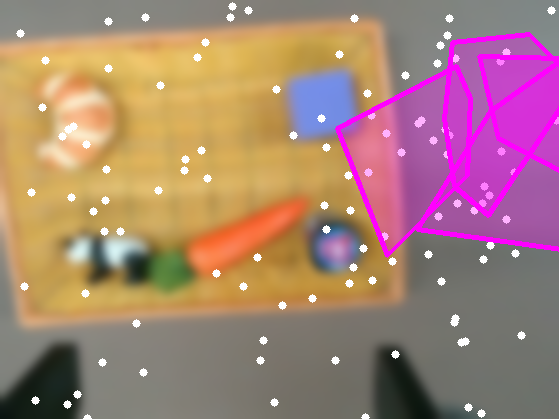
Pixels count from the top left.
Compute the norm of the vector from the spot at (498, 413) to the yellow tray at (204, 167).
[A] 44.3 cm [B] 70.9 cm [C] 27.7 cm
[A]
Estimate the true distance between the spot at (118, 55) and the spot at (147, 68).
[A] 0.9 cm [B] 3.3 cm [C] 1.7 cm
[B]
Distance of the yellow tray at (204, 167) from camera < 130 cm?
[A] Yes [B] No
[A]
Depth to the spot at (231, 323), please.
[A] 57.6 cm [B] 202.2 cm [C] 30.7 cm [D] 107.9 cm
[A]
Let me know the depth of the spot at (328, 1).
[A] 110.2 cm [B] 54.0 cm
[B]
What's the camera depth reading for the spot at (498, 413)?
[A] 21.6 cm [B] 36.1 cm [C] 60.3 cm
[C]
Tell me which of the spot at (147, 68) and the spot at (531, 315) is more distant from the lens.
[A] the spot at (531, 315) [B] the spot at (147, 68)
[A]
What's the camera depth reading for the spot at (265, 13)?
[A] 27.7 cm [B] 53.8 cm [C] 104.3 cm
[B]
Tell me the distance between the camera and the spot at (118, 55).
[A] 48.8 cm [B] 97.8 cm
[A]
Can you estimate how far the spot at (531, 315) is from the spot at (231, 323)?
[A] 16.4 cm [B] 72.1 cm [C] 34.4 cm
[C]
